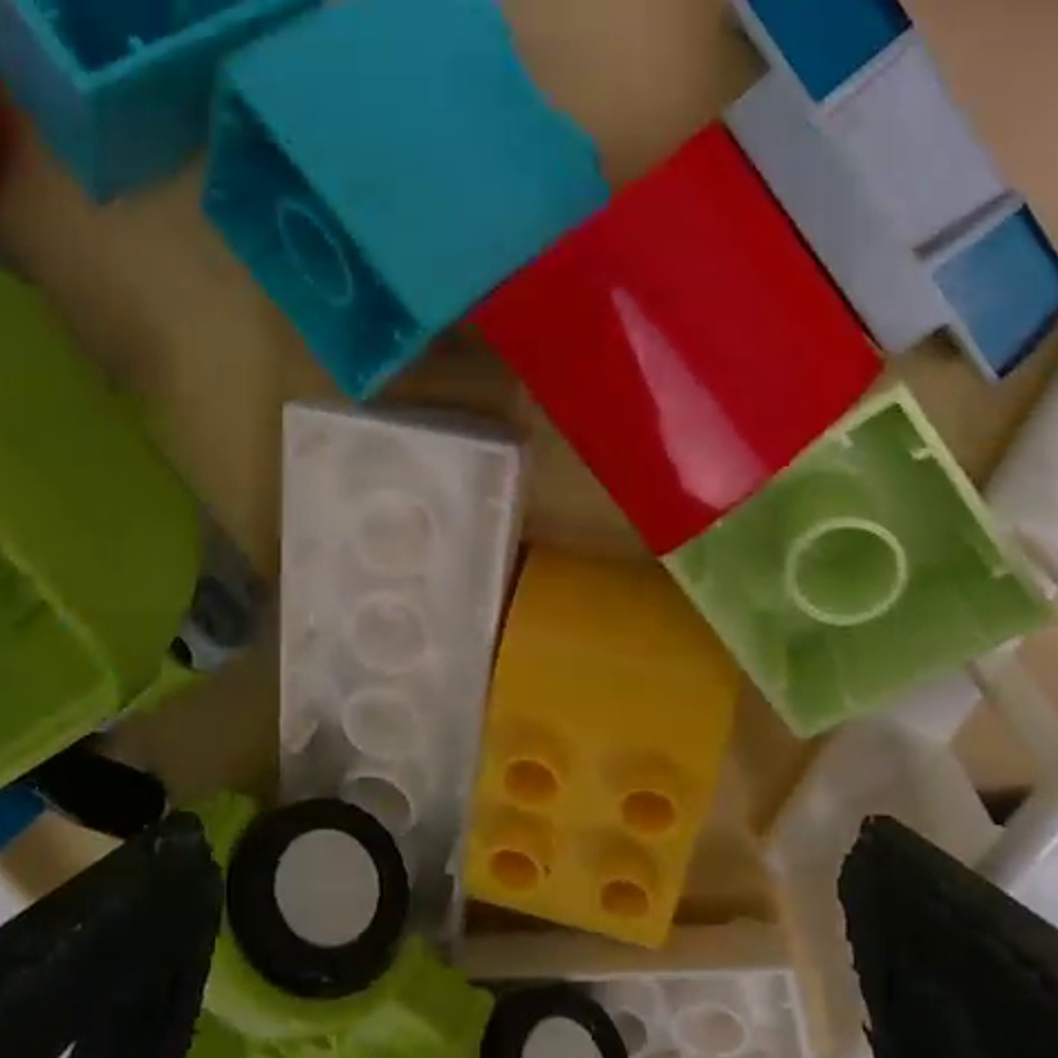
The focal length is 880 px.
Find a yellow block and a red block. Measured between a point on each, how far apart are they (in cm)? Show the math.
Yellow block: at (606, 740), depth ~ 11.8 cm
Red block: at (682, 335), depth ~ 9.0 cm
Gap in the image plane ~ 4.8 cm
Depth gap = 11.8 - 9.0 = 2.8 cm
Straight-line distance = sqrt(gap in the image plane**2 + depth gap**2) = sqrt(4.8**2 + 2.8**2) = 5.6 cm
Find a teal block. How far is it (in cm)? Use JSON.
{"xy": [400, 178], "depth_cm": 8.8}
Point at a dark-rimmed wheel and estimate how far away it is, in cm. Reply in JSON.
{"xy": [314, 897], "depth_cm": 12.7}
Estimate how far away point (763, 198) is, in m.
0.091
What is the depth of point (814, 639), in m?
0.106
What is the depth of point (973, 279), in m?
0.092
